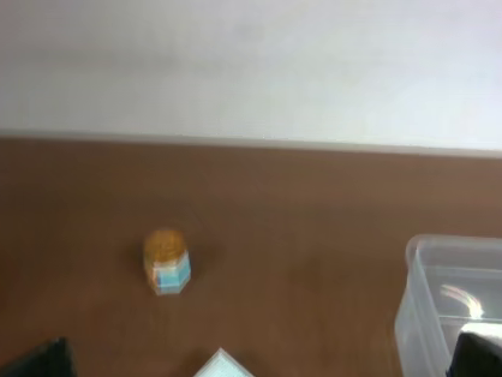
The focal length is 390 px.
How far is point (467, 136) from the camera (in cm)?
63.0
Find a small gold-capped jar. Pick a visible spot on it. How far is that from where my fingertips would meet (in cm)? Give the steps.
Where the fingertips would meet: pixel (261, 355), depth ≈ 9.5 cm
Small gold-capped jar: pixel (167, 264), depth ≈ 37.6 cm
Forward = object depth − fingertip depth = 37.6 − 9.5 = 28.1 cm
Right of the fingertips ≈ -9.4 cm
Down from the fingertips ≈ 1.2 cm
Distance = √(forward² + right² + down²) = √(28.1² + (-9.4)² + 1.2²) = 29.7 cm
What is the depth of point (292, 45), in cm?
55.6
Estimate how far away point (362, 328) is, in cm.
36.8
